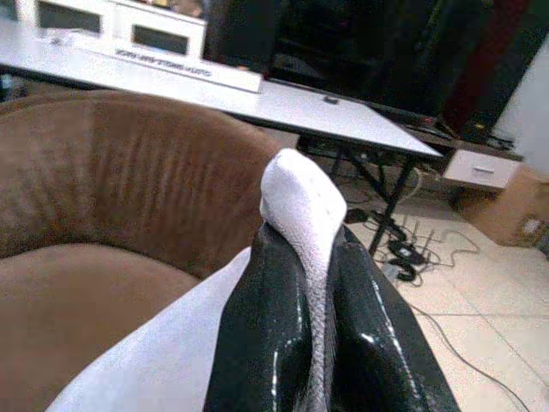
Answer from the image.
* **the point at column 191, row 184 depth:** 823 millimetres
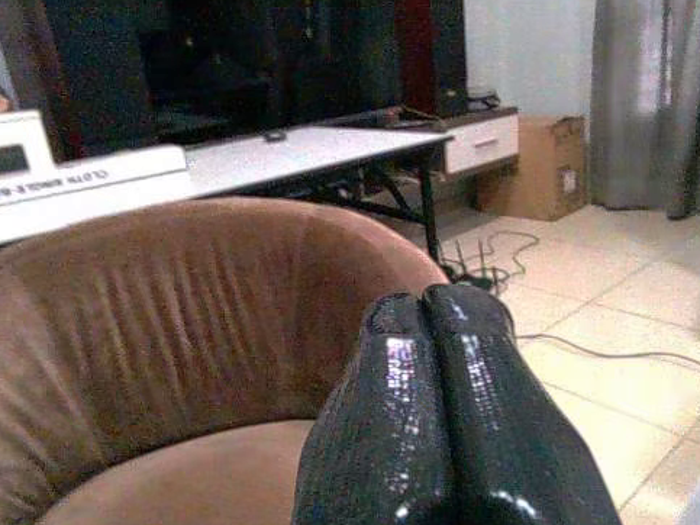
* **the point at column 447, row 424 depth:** 68 millimetres
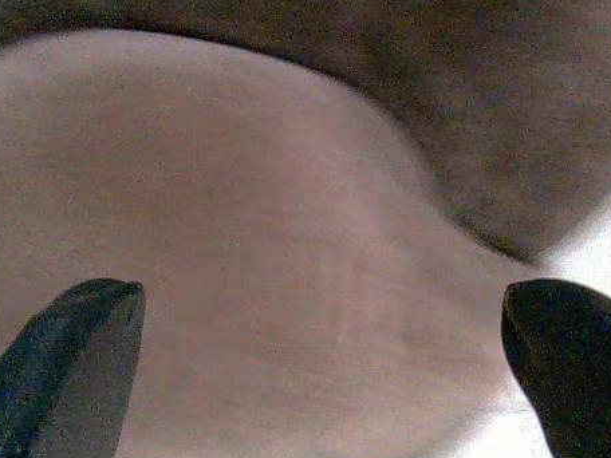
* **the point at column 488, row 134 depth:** 480 millimetres
